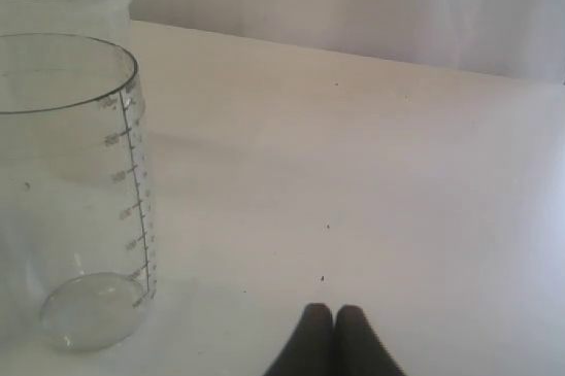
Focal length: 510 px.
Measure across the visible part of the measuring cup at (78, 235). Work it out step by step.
True span ≈ 14.9 cm
Endpoints: (78, 36), (78, 349)
Span in the image = 349 − 36 = 313 px
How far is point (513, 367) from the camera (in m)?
0.271
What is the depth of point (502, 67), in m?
0.677
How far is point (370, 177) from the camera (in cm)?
41.9
